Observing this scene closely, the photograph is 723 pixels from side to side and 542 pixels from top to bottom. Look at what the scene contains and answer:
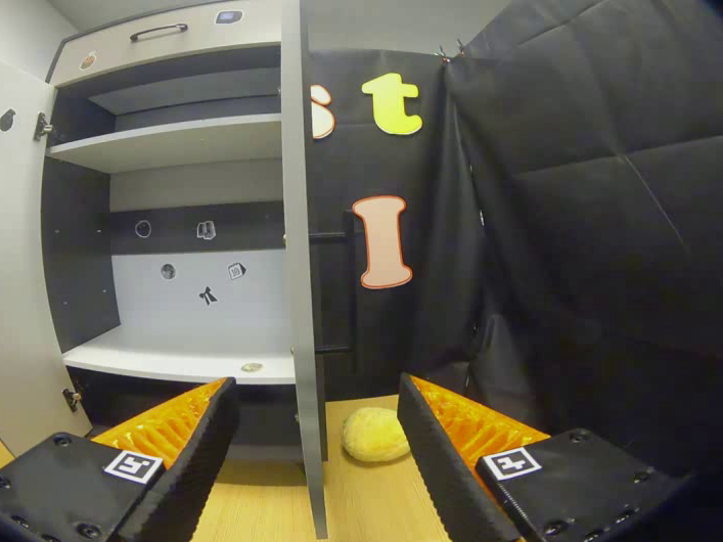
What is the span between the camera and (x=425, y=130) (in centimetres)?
103.1

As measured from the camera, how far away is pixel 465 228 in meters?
1.024

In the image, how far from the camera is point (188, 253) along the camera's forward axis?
2.372 feet

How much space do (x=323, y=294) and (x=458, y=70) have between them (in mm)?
981

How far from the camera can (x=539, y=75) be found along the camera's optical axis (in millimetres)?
566

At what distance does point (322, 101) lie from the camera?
97.5 centimetres

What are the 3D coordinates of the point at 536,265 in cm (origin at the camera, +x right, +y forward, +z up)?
(44.9, 76.1, 0.7)

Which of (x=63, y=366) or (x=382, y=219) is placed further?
(x=382, y=219)

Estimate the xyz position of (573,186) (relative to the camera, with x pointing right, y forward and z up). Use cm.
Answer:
(46.3, 58.1, 18.9)

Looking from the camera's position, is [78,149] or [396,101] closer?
[78,149]

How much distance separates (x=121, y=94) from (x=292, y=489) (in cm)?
99.5

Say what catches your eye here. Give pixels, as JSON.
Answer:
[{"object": "floor", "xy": [274, 524]}]

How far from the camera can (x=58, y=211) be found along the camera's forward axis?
0.417m

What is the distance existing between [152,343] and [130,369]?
6.65 inches

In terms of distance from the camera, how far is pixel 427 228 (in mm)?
1060

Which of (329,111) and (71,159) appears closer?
(71,159)

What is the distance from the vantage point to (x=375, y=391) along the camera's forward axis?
1.068 m

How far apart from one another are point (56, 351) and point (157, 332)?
0.293 metres
